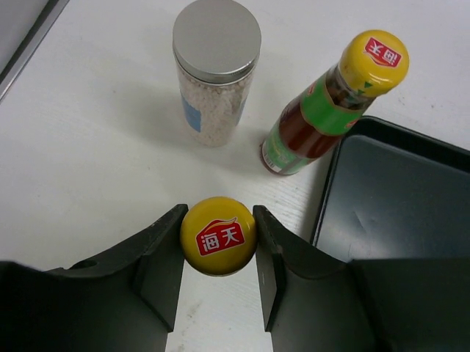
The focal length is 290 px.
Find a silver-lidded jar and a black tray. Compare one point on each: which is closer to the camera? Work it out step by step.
Silver-lidded jar: at (216, 32), depth ≈ 18.4 cm
Black tray: at (395, 202), depth ≈ 33.3 cm
Comparison: 18.4 < 33.3
Closer: silver-lidded jar
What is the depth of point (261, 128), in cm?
33.4
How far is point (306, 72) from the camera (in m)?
0.35
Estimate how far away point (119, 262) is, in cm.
7.6
